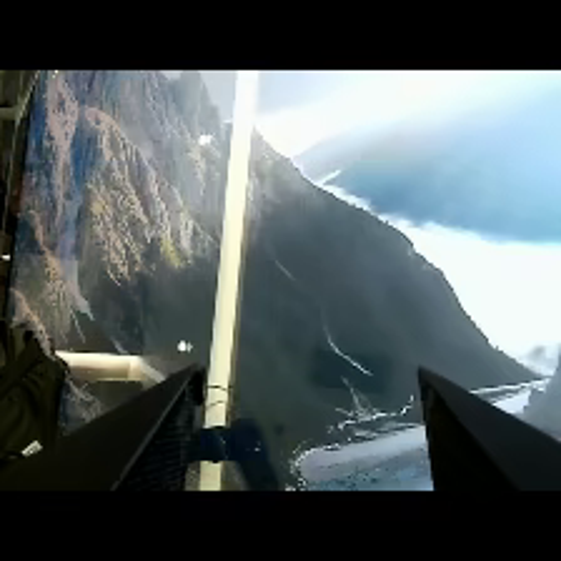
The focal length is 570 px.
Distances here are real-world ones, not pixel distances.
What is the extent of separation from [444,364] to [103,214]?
0.56 metres

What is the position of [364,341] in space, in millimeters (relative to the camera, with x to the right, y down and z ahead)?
(114, 30, 549)

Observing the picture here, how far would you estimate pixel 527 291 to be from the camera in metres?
0.46

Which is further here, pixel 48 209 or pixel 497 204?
pixel 48 209

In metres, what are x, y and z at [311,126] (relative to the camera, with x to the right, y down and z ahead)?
(0.072, -0.199, 0.618)

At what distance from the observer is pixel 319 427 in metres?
0.57

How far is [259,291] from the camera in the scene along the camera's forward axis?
2.106ft

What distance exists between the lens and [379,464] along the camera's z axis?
0.53m

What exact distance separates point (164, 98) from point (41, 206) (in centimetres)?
32.2

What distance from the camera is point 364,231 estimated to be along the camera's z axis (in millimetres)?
562

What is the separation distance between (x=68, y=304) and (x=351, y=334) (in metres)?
0.50

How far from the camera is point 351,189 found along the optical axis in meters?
0.58

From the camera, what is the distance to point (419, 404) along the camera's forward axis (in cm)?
50.6

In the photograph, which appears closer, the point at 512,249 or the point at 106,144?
the point at 512,249

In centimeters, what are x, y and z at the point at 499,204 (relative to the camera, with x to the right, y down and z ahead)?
(21.3, -8.9, 48.2)

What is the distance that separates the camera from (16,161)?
1060 mm

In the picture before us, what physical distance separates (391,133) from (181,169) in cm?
29.9

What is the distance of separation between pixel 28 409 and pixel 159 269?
1.179 feet

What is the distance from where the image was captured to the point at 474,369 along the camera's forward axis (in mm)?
479

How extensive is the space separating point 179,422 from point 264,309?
49.3 cm

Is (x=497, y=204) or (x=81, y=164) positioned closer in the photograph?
(x=497, y=204)
